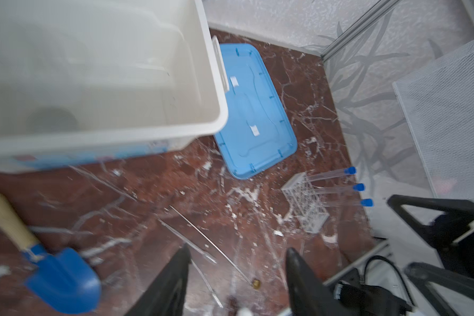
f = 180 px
From the camera's view, if the gripper moved a little rightward, would the space between it and the blue lid at x=256, y=139 get larger or smaller?
Answer:
smaller
Suppose the arm on whichever side of the frame is closer handles the white bin at x=102, y=76. Is that the right-side arm?
Answer:
no
